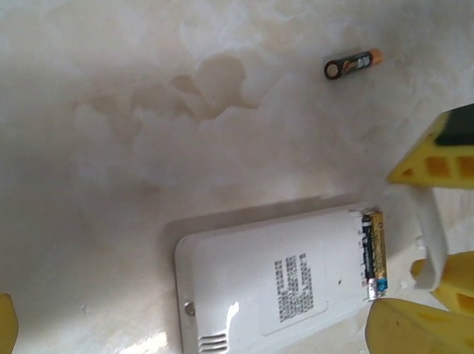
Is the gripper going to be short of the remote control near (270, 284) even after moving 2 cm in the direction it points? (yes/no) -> Yes.
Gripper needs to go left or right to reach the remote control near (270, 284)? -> Right.
